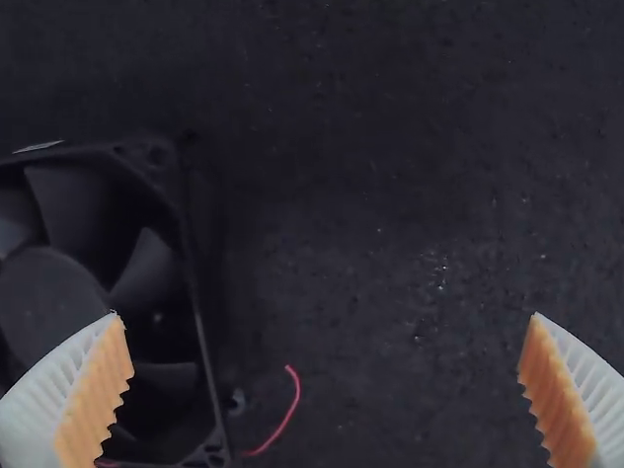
Operator: the depth at the spot at 176,31? No need to be exact.
Robot: around 14 cm
Operator: the depth at the spot at 8,161? No need to be exact.
Robot: around 12 cm
Operator: the depth at the spot at 307,297? No need to be exact.
Robot: around 16 cm
Operator: the depth at the spot at 170,354? No need to be exact.
Robot: around 14 cm
Operator: the depth at the spot at 161,227? No need to be exact.
Robot: around 13 cm
Operator: the depth at the spot at 605,439? No need to be exact.
Robot: around 8 cm
